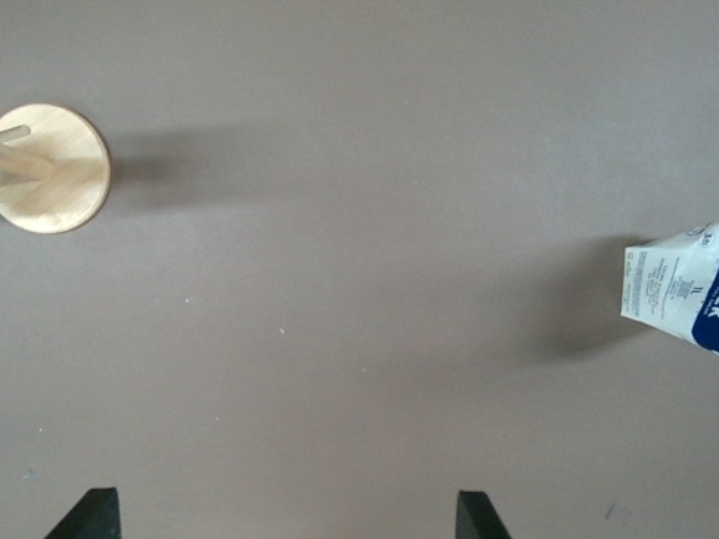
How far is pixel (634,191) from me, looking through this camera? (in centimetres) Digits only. 60.2
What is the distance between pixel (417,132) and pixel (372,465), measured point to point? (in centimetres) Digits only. 34.7
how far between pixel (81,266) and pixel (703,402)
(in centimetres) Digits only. 66.5
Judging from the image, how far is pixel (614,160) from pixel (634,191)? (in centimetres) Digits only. 3.7
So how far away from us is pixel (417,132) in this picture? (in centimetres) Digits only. 58.4
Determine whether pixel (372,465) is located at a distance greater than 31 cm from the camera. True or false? True.
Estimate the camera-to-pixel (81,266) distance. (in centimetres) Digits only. 56.5
